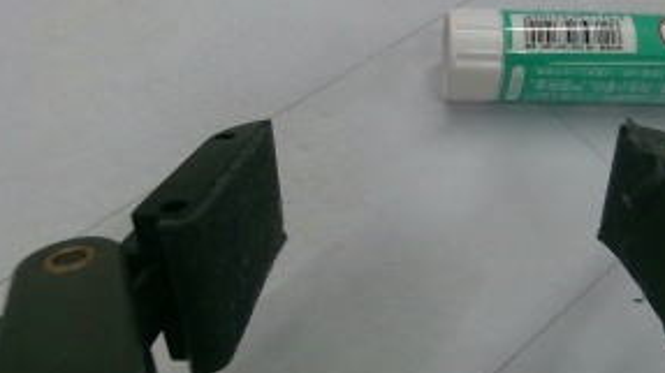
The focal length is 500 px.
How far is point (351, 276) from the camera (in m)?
0.128
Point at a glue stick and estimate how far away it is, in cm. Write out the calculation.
Position in the image: (524, 56)
Endpoints: (625, 102), (627, 14)
Size in the image = sqrt((627 - 625)**2 + (102 - 14)**2) = 88 px
Actual size ~ 2.3 cm
Distance from the camera = focal length * actual size / size in the image = 500 * 2.3 / 88 = 13.1 cm
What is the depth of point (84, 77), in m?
0.150
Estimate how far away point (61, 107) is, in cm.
14.6
